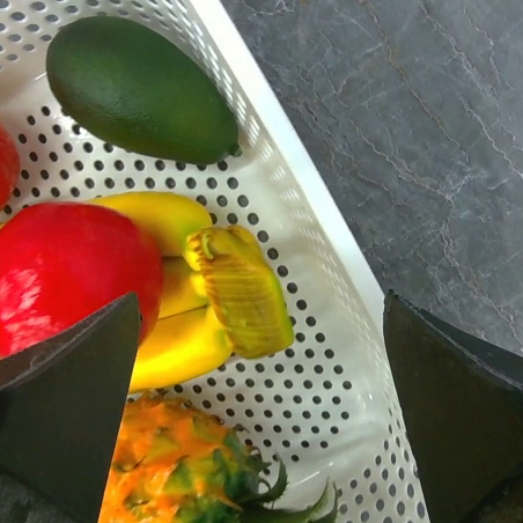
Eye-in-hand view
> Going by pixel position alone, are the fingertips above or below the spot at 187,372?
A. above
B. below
A
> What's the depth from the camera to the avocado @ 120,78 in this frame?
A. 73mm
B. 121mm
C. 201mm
C
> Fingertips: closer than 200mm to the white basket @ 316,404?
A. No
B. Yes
B
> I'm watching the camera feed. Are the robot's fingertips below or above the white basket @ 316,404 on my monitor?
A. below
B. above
B
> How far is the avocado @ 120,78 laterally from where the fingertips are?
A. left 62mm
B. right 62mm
A
